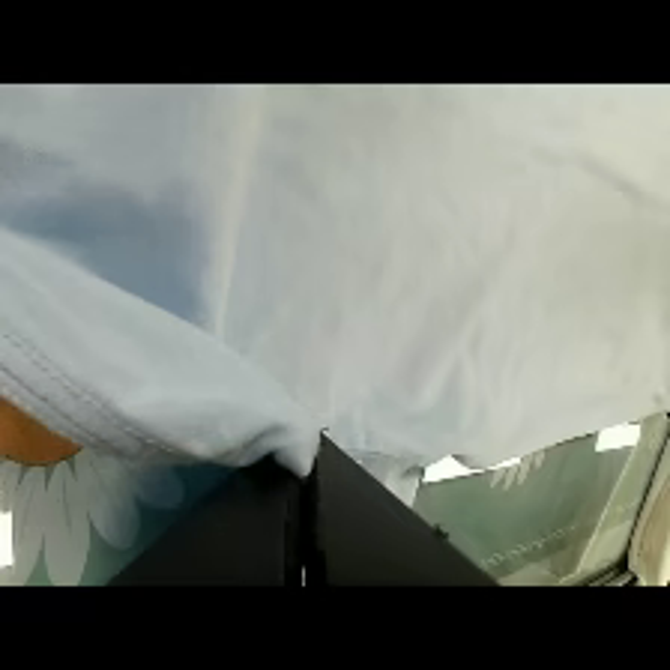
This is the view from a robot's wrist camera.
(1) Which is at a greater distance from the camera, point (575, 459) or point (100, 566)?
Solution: Point (575, 459)
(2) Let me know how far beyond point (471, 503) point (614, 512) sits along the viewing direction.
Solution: Approximately 0.230m
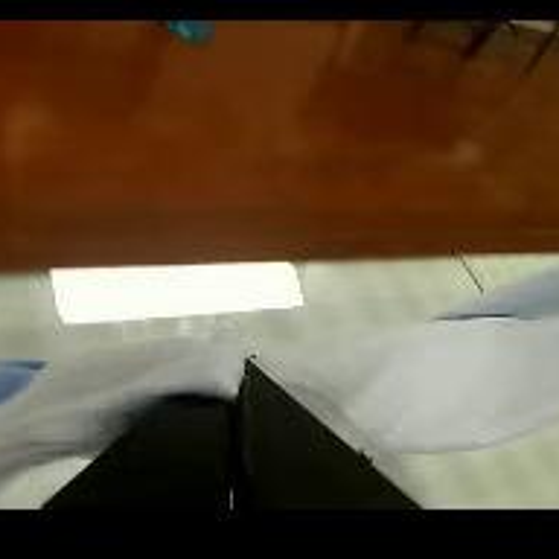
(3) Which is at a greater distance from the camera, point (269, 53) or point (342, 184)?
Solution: Point (269, 53)
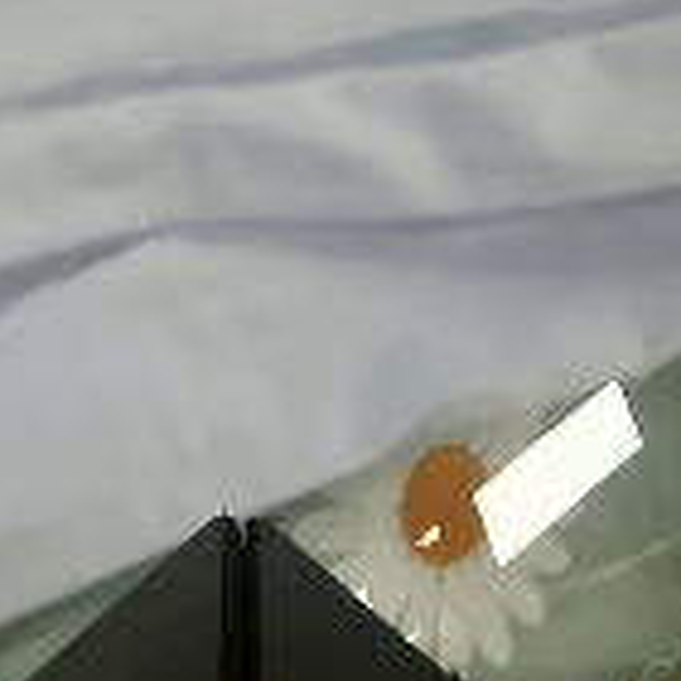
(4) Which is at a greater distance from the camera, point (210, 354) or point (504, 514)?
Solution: Point (504, 514)
